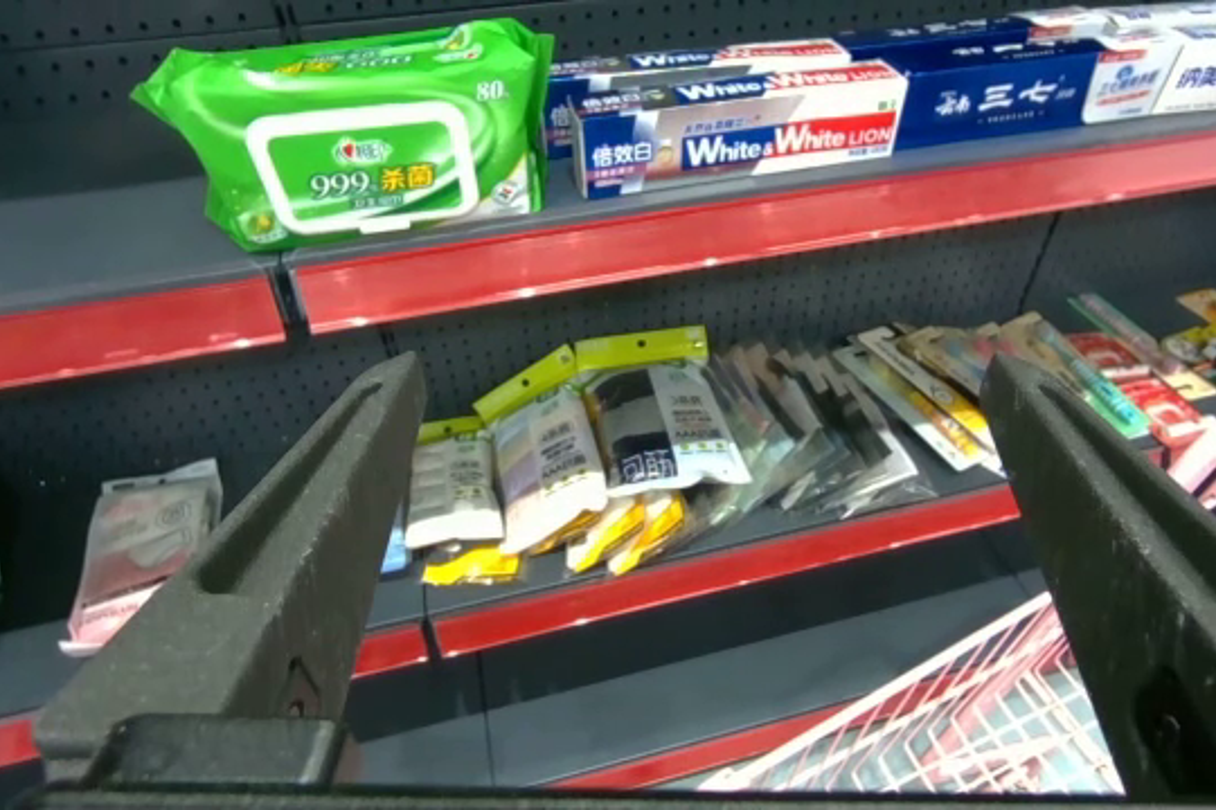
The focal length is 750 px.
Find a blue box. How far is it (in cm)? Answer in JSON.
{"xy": [991, 91], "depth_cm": 51.3}
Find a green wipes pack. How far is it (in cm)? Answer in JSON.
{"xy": [361, 136], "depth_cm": 40.2}
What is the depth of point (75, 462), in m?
0.823
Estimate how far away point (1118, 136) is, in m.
0.533
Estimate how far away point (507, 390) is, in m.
0.849
